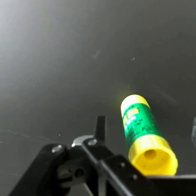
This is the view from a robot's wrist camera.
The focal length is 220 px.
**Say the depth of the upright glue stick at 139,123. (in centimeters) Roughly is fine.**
18 cm

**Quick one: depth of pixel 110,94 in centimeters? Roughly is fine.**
24 cm

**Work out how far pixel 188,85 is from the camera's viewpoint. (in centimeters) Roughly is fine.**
23 cm

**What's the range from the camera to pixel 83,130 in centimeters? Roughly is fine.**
26 cm

